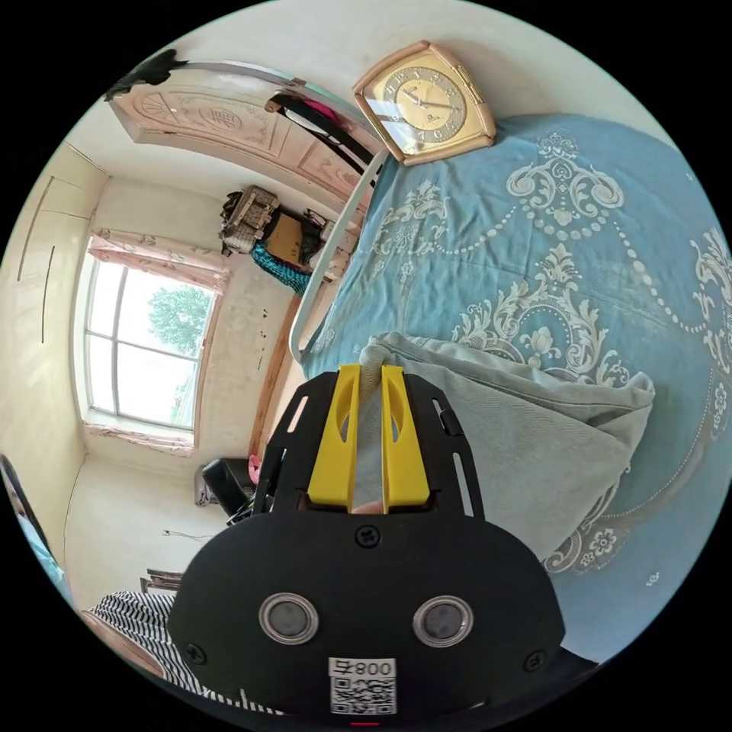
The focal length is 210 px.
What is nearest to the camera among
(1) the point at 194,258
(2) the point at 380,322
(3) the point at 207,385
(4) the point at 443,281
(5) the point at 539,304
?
(5) the point at 539,304

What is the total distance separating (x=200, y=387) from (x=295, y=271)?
221.1 centimetres

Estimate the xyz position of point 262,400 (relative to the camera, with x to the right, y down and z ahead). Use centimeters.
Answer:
(-171.0, 47.4, 319.3)

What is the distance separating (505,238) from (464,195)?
0.202 metres

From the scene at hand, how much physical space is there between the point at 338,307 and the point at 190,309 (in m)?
2.805

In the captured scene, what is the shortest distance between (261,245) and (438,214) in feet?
6.335

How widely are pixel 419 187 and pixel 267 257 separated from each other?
6.124 ft

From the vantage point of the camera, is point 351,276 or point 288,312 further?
point 288,312

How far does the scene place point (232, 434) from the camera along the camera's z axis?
311.7cm

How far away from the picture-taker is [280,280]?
2506mm

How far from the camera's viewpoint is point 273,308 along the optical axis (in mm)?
2770

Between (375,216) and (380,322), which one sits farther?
(375,216)

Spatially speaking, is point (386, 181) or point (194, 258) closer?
point (386, 181)

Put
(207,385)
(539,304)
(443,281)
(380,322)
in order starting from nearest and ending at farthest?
(539,304) < (443,281) < (380,322) < (207,385)

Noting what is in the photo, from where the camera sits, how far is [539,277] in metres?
0.264

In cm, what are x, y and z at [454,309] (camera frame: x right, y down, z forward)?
(16.9, -12.2, 38.9)

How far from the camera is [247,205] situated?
1.385m

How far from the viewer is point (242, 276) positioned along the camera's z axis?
2.337 meters

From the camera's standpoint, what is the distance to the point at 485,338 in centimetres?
33.2

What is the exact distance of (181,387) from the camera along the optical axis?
2500mm

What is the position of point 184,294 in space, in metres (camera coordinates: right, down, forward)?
(-2.435, -1.011, 2.085)

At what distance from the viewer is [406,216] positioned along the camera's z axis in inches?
21.68

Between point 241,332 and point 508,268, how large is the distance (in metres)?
3.123
